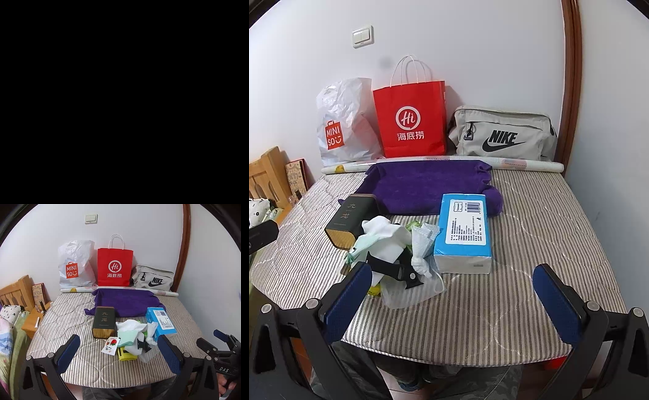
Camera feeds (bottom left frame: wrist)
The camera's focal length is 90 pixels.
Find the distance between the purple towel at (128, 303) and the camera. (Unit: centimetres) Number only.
50.9
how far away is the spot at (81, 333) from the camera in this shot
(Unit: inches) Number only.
13.1
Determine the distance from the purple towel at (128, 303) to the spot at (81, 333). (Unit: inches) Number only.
11.5
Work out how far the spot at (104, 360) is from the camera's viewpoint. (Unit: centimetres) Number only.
26.5
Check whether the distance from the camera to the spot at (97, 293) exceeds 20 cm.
yep
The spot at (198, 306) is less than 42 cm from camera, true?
nope
